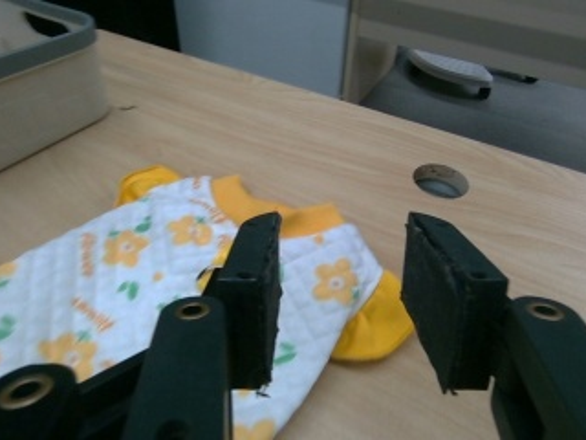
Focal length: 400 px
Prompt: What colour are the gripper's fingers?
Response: Black

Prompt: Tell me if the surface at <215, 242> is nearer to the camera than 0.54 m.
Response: yes

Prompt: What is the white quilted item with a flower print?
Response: A small garment

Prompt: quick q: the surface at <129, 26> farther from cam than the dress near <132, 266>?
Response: yes

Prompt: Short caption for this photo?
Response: Robot gripper over a small floral garment

